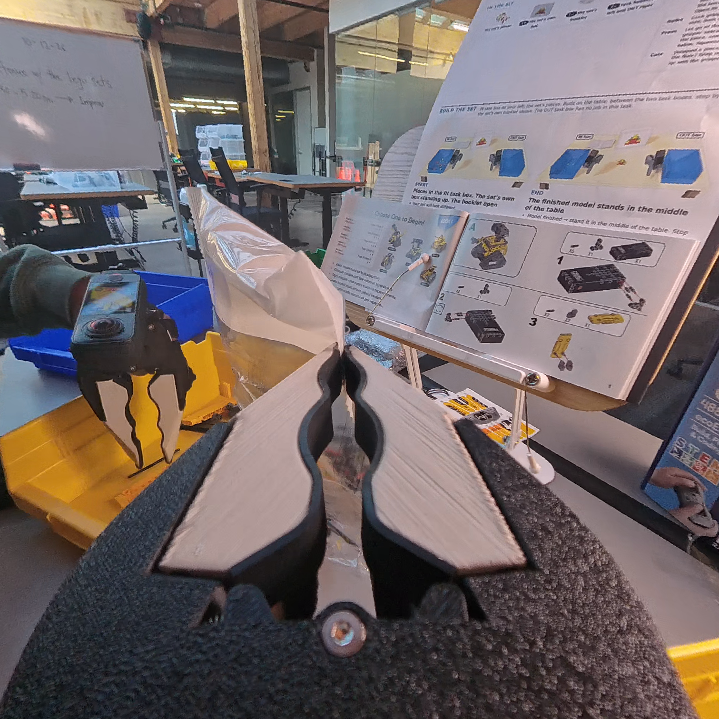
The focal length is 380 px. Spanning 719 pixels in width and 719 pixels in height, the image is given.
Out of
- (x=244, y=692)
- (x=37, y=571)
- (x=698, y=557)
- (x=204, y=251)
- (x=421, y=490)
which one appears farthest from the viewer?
(x=698, y=557)

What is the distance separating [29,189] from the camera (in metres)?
2.508

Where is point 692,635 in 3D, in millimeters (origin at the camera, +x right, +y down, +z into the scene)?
(268, 225, 304)

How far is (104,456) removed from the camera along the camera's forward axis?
0.431 m

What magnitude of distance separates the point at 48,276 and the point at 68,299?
0.031m

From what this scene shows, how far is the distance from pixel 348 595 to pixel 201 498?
0.310 metres

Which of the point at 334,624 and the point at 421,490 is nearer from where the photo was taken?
the point at 334,624

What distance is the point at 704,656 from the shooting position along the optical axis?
0.674ft

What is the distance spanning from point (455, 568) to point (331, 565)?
33.0 centimetres

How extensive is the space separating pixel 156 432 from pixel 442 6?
18.445 feet

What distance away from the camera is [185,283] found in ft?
2.696

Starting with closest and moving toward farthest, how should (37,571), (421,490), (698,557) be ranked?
(421,490), (37,571), (698,557)

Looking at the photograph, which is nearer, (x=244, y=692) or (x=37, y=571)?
(x=244, y=692)

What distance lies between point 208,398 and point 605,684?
58.2 centimetres

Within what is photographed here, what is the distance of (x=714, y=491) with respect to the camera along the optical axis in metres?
0.370

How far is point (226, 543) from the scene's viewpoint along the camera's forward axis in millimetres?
64

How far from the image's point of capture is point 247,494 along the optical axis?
0.074m

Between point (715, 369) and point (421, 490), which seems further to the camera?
point (715, 369)

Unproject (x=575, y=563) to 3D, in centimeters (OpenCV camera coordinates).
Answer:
(3.6, 3.5, 6.3)

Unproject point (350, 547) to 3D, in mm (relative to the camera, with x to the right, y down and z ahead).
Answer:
(-7, 124, 242)

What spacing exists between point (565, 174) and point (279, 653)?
1.363ft

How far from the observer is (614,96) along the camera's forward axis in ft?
1.134

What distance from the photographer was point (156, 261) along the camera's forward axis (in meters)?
4.026
